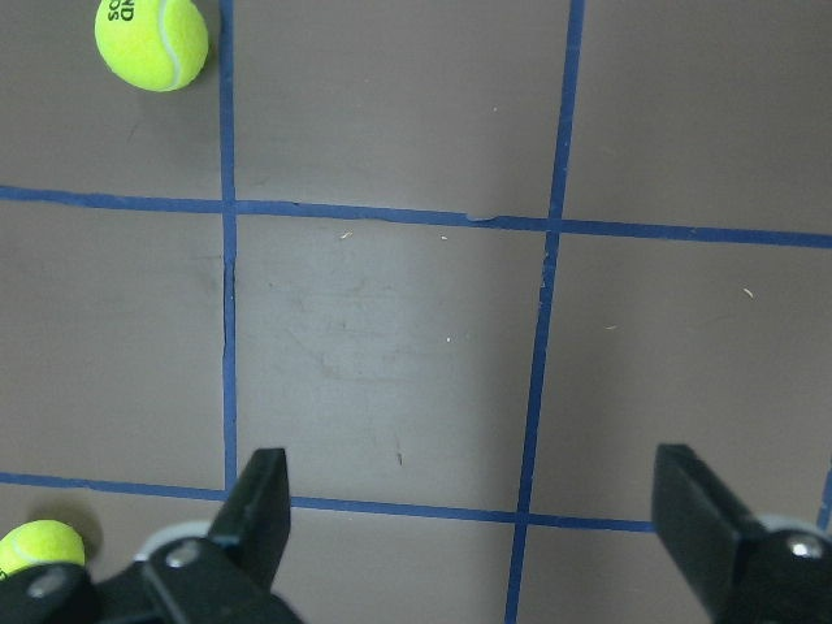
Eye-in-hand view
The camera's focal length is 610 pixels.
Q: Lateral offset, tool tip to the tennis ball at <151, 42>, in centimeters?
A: left by 18.2 cm
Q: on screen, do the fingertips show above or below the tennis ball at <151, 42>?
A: below
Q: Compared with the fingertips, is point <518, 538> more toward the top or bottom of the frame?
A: bottom
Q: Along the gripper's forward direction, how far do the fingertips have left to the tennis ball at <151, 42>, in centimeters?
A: around 23.8 cm
